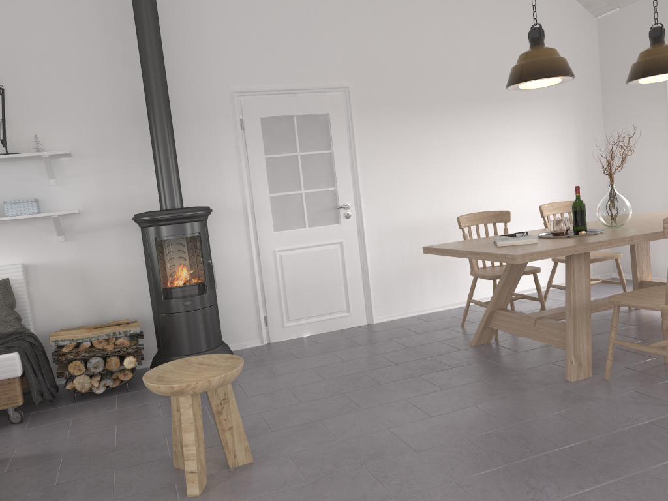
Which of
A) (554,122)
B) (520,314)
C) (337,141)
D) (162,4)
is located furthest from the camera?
(554,122)

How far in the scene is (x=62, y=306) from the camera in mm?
4252

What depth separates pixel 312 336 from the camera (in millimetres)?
4892

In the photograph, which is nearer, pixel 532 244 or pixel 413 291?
pixel 532 244

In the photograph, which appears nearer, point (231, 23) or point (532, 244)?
point (532, 244)

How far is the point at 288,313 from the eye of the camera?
485 centimetres

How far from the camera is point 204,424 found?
3149 millimetres

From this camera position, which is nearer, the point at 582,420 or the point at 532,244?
the point at 582,420

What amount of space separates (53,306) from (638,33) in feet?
18.3

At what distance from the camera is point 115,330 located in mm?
3863

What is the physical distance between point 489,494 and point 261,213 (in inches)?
122

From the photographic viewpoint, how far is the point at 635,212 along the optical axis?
5.67 metres

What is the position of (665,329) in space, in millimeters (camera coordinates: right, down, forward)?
(1864, 442, 3251)

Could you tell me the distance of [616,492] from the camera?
6.76 ft

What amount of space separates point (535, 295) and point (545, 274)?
0.32 meters

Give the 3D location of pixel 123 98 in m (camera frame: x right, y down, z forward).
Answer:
(-1.57, -1.13, 4.32)

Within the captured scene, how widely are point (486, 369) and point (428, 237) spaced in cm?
192

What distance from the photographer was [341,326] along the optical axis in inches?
198

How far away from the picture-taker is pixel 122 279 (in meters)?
4.39

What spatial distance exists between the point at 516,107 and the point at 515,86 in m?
1.94

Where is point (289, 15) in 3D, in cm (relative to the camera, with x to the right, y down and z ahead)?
(-36, -192, 472)

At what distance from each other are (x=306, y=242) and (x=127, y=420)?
209 cm

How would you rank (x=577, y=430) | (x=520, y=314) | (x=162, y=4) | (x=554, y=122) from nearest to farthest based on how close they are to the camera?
(x=577, y=430), (x=520, y=314), (x=162, y=4), (x=554, y=122)
